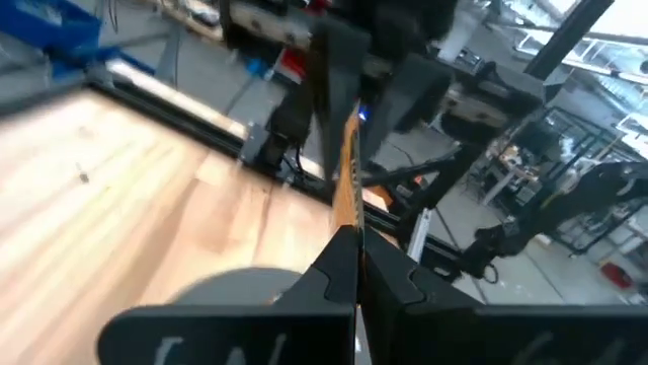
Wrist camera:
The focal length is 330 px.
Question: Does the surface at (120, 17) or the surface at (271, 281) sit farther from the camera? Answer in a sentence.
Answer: In terms of distance to the camera, between the surface at (120, 17) and the surface at (271, 281) the larger belongs to the surface at (120, 17).

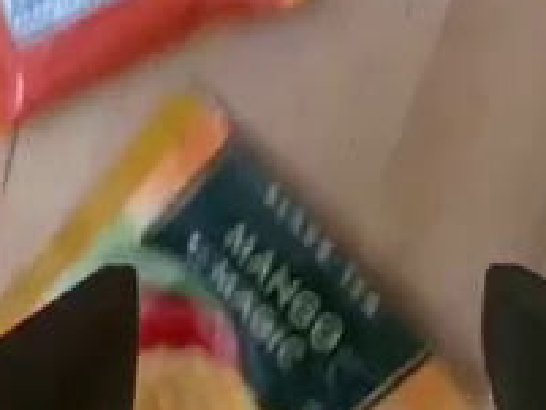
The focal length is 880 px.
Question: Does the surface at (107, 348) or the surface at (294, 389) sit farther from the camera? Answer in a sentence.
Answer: In terms of distance to the camera, between the surface at (107, 348) and the surface at (294, 389) the larger belongs to the surface at (294, 389).

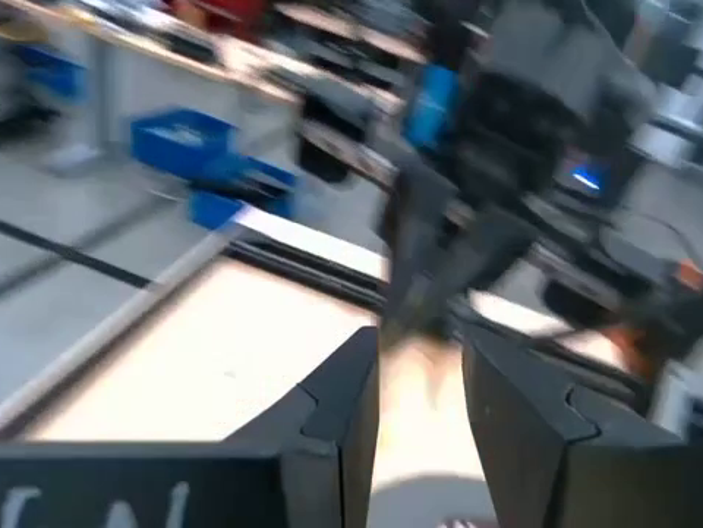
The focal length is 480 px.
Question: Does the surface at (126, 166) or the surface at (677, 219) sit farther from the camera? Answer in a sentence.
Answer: In terms of distance to the camera, between the surface at (126, 166) and the surface at (677, 219) the larger belongs to the surface at (677, 219).

